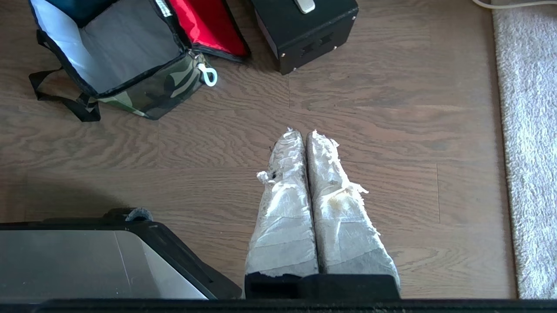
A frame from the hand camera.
What's the range from the camera to pixel column 54, row 206 (millimetres)? Reply in plain English.

Its depth is about 650 millimetres.

Give me the depth of pixel column 121, row 61. In millimetres, please. Reply in plain English.

Pixel column 121, row 61 sits about 659 millimetres away.

Tell me the distance from the viewpoint to pixel column 258, row 153. In millimetres, please. Reply in plain English.

It's about 631 millimetres away.

